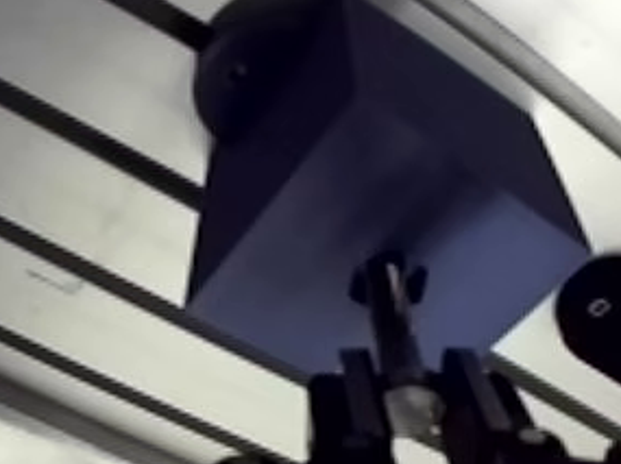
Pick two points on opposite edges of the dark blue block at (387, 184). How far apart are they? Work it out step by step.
True span ≈ 9.9 cm
Edges: (210, 177), (563, 191)
Apparent span = √((563 - 210)² + (191 - 177)²) = 353 px
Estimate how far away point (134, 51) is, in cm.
24.1
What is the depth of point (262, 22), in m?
0.225
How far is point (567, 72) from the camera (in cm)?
23.7
